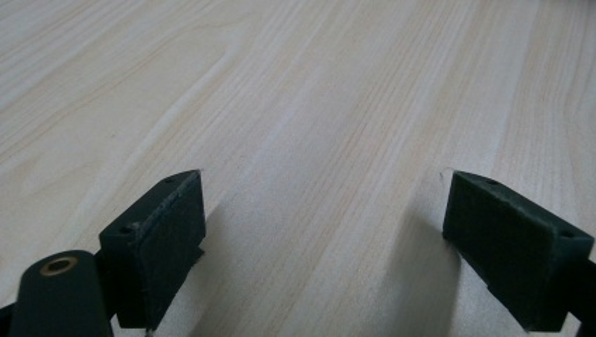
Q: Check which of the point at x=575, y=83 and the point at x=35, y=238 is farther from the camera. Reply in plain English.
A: Of the point at x=575, y=83 and the point at x=35, y=238, the more distant from the viewpoint is the point at x=575, y=83.
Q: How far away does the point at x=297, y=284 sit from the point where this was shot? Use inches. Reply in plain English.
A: The picture puts the point at x=297, y=284 at a depth of 3.7 in.
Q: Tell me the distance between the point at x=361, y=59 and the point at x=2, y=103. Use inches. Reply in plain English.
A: From the point at x=361, y=59 to the point at x=2, y=103 it is 6.1 in.
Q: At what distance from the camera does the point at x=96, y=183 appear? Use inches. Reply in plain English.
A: From the lens, the point at x=96, y=183 is about 4.3 in away.
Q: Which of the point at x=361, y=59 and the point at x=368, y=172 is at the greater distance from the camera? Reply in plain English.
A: Between the point at x=361, y=59 and the point at x=368, y=172, the greater distance from the camera belongs to the point at x=361, y=59.
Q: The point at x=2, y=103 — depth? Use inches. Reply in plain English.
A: Looking through the camera, the point at x=2, y=103 is about 5.0 in away.
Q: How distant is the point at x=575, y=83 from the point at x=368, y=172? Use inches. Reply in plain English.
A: A string stretched from the point at x=368, y=172 to the point at x=575, y=83 would measure 4.2 in.
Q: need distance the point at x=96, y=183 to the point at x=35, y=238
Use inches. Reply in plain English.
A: Going straight from the point at x=96, y=183 to the point at x=35, y=238 covers 1.0 in.
